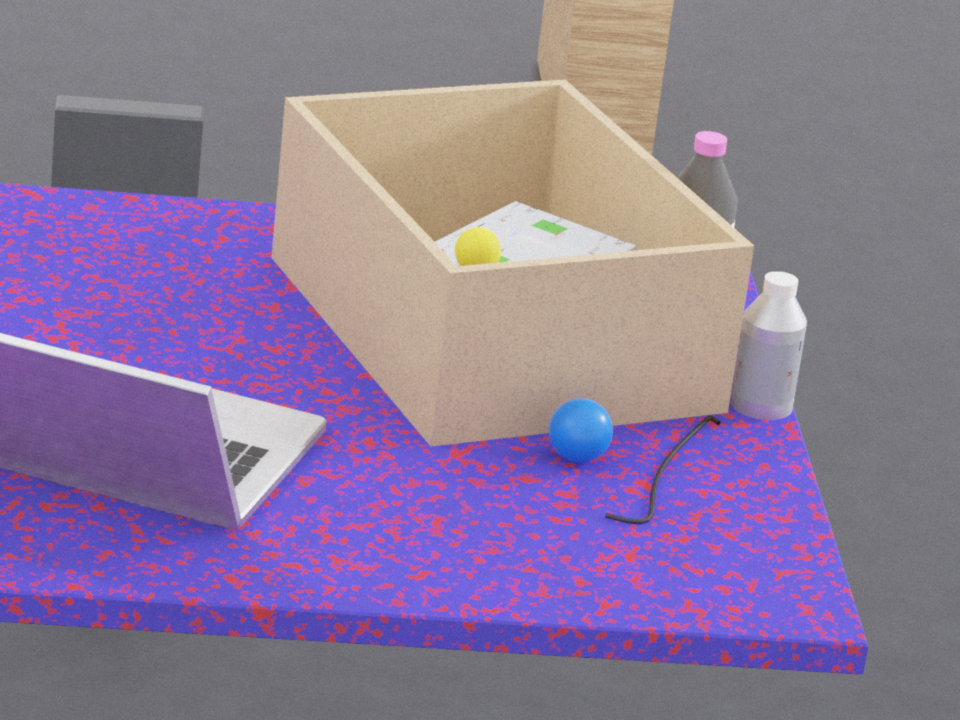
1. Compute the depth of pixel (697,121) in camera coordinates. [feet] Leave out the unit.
19.7
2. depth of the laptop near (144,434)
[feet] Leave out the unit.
8.6
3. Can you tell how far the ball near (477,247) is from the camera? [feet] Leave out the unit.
9.6
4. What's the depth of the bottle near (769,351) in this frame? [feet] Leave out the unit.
9.7
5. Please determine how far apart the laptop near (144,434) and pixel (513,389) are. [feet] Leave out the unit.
1.3
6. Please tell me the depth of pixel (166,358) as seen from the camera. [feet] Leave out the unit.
9.7
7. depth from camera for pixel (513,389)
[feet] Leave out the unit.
9.5
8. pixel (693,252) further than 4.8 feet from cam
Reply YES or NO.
YES
